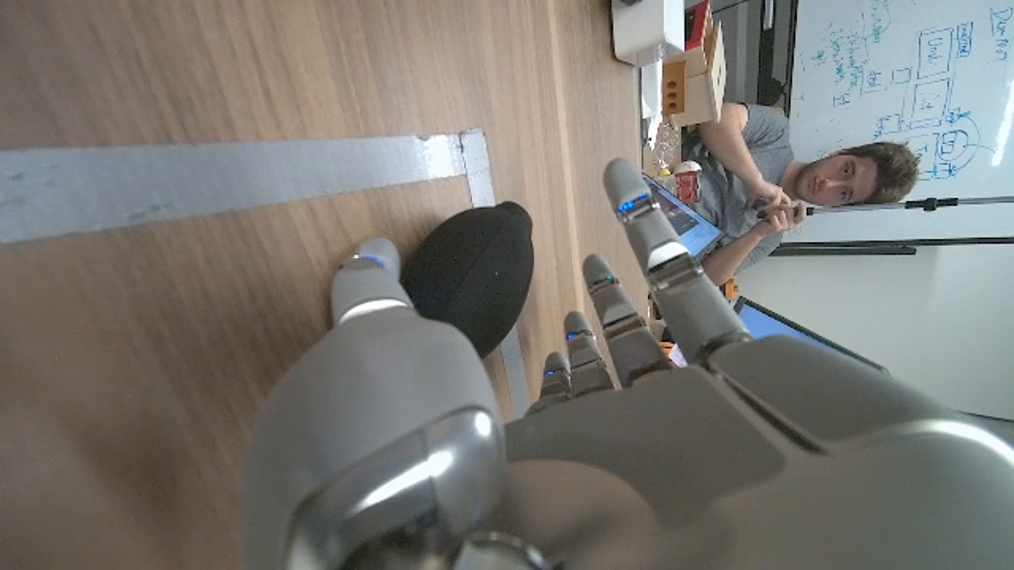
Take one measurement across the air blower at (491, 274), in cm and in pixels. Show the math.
True size ~ 4.8 cm
Opposite edges: (430, 232), (525, 298)
Size in pixels = sqrt((525 - 430)**2 + (298 - 232)**2) = 116 px
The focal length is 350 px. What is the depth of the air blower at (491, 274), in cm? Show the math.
Distance = focal length * true size / size in pixels = 350 * 4.8 / 116 = 14.5 cm
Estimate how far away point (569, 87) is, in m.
0.265
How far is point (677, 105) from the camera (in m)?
0.831
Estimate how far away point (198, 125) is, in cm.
10.4
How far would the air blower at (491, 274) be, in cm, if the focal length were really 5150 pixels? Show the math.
Distance = focal length * true size / size in pixels = 5150 * 4.8 / 116 = 213.1 cm
